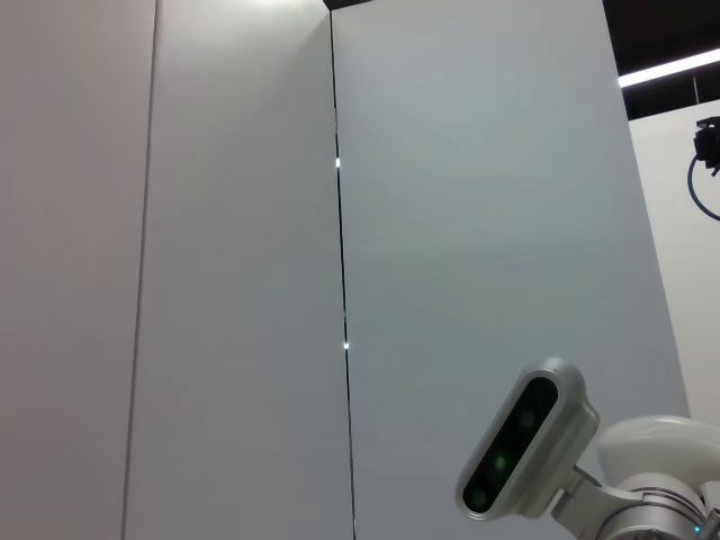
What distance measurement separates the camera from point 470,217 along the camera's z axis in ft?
3.06

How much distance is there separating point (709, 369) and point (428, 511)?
1.40 metres

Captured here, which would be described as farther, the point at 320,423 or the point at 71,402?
the point at 320,423

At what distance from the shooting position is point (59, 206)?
0.52 meters

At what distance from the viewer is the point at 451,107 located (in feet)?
3.27

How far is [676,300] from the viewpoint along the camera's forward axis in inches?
81.37

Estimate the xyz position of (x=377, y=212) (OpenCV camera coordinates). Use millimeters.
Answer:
(36, -88, 988)

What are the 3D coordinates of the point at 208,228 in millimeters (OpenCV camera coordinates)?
(-146, -45, 698)

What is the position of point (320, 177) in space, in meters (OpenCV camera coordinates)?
(-0.046, -0.136, 0.969)

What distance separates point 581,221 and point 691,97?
3.19 metres

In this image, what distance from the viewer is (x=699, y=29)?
3495 mm

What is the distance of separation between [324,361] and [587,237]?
0.37 m

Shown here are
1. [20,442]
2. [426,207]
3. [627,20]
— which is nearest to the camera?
[20,442]

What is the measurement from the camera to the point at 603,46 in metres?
0.94

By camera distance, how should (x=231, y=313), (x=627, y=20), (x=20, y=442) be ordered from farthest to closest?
(x=627, y=20)
(x=231, y=313)
(x=20, y=442)

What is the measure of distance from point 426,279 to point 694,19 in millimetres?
3227

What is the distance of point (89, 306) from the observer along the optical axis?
0.53 metres

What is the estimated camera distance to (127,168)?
0.60m

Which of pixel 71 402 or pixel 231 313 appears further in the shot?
pixel 231 313

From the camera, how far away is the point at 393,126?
1023 mm

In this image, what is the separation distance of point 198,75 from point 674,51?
140.97 inches

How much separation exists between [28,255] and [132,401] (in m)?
0.14
